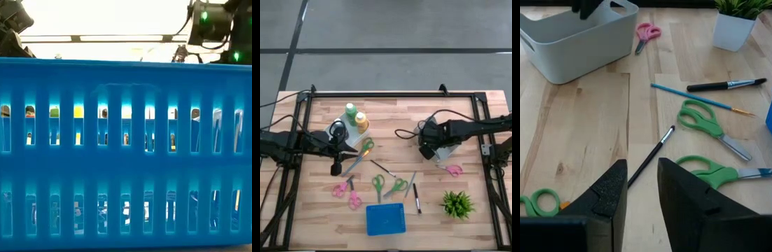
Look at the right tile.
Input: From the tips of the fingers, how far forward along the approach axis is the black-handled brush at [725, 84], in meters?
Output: ~0.277 meters.
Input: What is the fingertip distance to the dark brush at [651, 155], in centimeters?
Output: ~18.3 centimeters.
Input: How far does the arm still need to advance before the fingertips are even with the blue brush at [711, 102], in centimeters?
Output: ~24.9 centimeters.
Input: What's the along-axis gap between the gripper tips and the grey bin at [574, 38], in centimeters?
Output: ~26.2 centimeters.
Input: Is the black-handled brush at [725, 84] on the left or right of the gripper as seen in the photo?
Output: Right.
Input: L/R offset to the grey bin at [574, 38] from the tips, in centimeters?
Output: Left by 8.2 centimeters.
